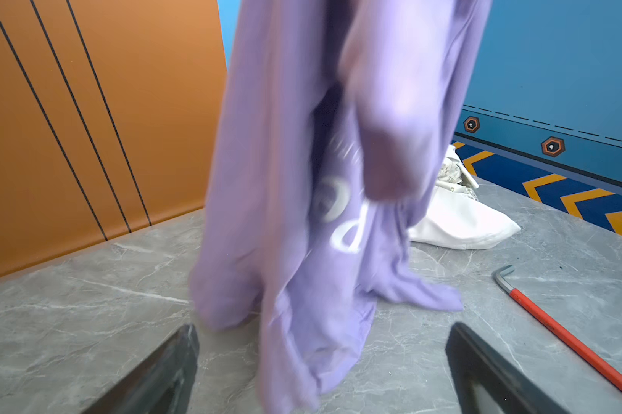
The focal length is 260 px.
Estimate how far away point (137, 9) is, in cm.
38.8
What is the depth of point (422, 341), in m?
0.328
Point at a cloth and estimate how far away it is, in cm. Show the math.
Pixel: (460, 225)
Edge pixels: (418, 241), (475, 195)
Size in pixels = √((475 - 418)² + (241 - 195)²) = 73 px
Real size ≈ 12.1 cm
Depth = focal length · real size / size in pixels = 260 · 12.1 / 73 = 43.1 cm
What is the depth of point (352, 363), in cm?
30.0
